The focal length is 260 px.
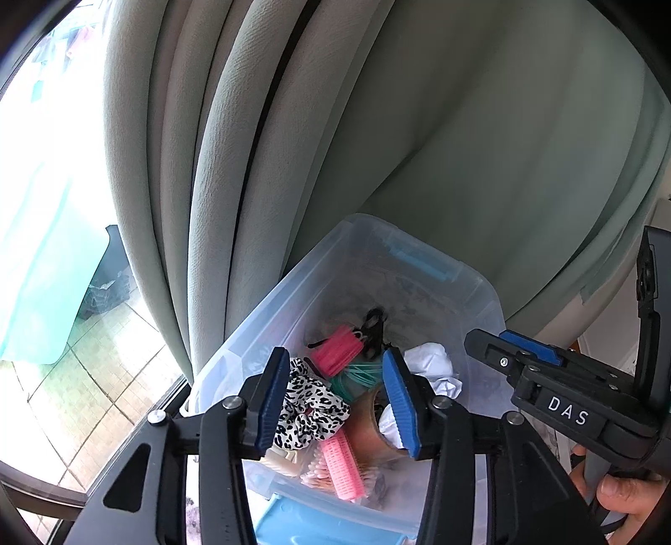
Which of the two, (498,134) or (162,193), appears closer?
(162,193)

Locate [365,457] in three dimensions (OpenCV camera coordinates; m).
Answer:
(0.029, 0.166, 0.214)

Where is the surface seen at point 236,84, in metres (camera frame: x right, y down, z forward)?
(-0.055, -0.113, 0.101)

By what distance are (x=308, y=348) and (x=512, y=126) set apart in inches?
17.47

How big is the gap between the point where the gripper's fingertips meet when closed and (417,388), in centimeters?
5.1

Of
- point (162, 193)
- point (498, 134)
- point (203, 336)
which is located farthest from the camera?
point (498, 134)

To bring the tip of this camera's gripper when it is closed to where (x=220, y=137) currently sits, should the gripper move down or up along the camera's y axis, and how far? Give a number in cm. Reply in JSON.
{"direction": "up", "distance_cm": 12.3}

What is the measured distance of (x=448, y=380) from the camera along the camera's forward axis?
0.195 meters

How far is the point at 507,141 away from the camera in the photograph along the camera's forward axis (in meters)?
0.277

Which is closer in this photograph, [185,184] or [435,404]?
[435,404]

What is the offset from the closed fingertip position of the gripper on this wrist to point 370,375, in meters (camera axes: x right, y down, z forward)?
(0.039, 0.062, 0.148)

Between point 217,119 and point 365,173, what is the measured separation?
295mm

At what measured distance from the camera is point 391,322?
0.421 m

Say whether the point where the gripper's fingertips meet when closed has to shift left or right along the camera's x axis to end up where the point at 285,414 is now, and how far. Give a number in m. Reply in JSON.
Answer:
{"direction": "left", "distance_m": 0.044}

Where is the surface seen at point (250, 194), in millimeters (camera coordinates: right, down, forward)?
(-60, -67, 167)

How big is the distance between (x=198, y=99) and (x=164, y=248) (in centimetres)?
15.1

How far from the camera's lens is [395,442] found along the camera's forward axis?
0.193 metres

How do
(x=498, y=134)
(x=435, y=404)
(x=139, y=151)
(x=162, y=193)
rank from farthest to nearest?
(x=498, y=134) → (x=162, y=193) → (x=139, y=151) → (x=435, y=404)

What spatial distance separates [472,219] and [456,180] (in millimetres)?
72

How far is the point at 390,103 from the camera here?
286 mm

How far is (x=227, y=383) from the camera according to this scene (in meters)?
0.130

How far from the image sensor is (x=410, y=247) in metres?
0.312

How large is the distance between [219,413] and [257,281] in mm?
163

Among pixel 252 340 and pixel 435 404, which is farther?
pixel 252 340

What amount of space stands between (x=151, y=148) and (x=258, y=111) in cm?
10.9

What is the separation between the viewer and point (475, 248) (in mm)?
409

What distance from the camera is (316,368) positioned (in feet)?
0.971
